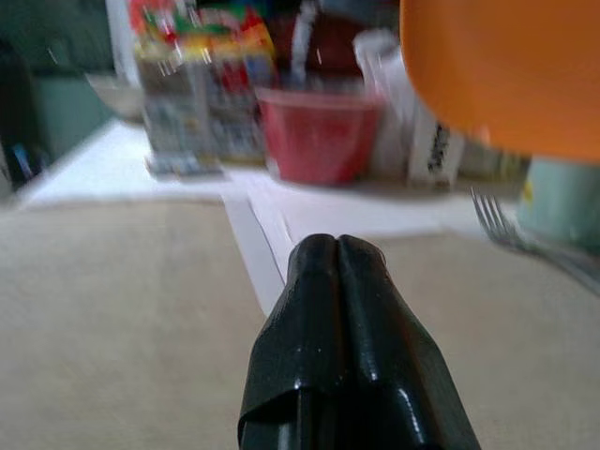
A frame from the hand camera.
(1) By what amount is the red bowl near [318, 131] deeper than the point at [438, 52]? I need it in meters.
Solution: 0.118 m.
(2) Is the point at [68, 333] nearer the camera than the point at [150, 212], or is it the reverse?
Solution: The point at [68, 333].
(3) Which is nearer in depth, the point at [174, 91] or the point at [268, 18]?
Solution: The point at [174, 91].
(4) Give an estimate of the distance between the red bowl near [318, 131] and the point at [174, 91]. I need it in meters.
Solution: 0.169 m.
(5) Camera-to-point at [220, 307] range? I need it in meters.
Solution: 0.195 m.
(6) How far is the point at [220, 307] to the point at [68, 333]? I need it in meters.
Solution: 0.069 m.
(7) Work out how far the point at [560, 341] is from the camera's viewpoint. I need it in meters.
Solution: 0.180 m.
